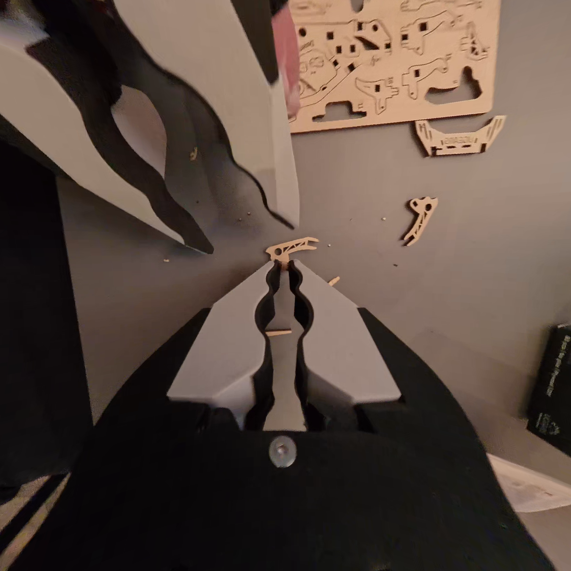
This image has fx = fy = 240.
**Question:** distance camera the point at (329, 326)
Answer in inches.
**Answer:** 3.4 in

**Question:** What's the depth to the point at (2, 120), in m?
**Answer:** 0.074 m

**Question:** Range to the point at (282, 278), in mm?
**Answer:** 168 mm

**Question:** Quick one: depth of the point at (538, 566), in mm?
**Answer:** 39 mm

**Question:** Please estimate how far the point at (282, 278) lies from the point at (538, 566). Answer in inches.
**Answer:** 5.7 in

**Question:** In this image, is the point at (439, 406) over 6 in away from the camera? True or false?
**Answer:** false

